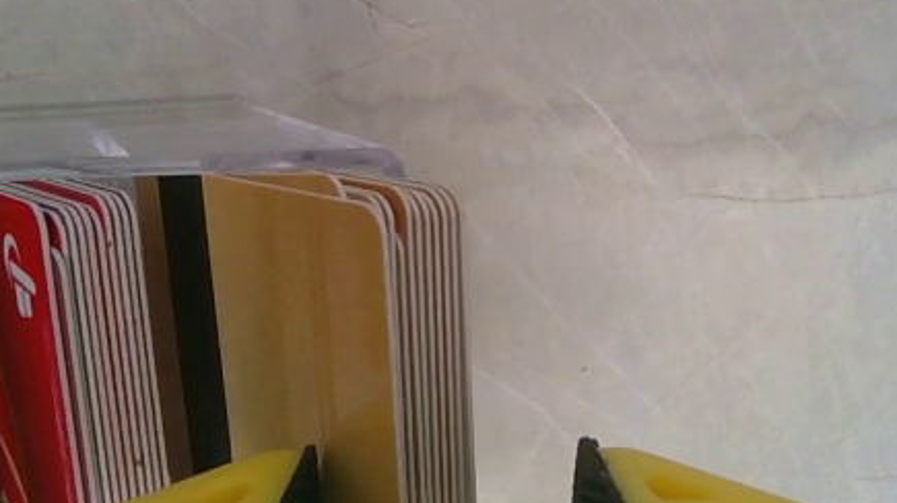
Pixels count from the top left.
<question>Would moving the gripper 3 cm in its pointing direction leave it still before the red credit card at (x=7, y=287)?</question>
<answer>No.</answer>
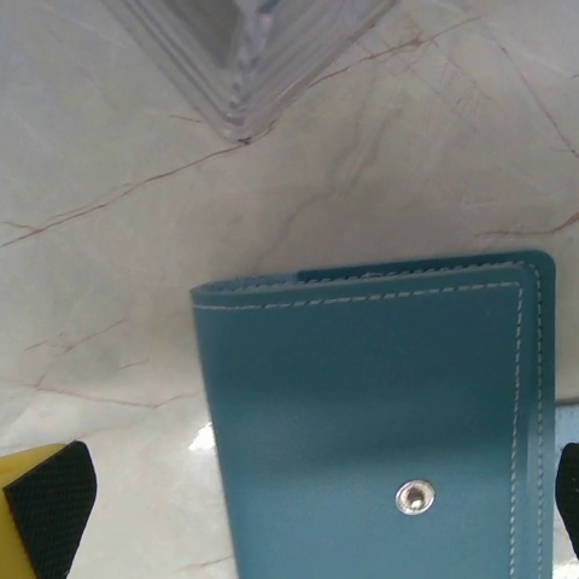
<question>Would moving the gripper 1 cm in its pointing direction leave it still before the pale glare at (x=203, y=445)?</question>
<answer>Yes.</answer>
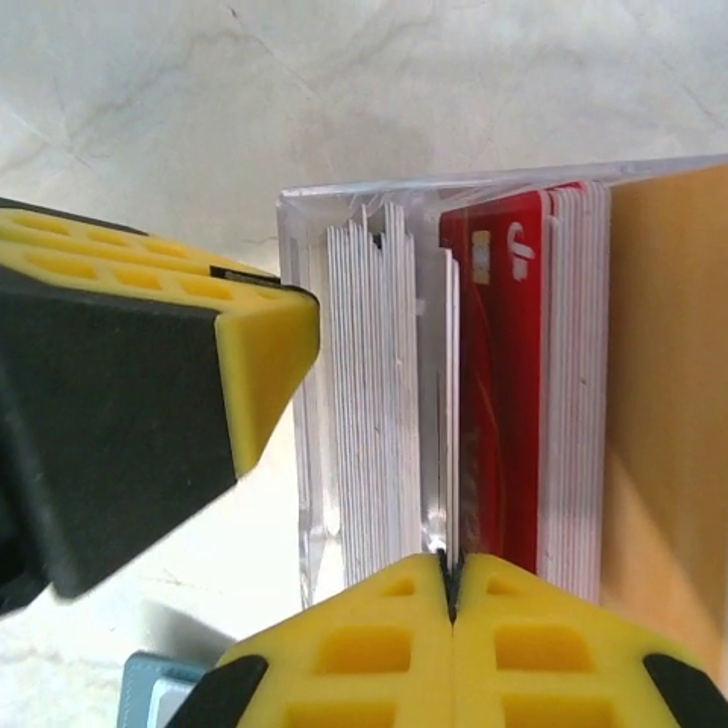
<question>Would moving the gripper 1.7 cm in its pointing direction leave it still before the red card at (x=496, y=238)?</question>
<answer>Yes.</answer>
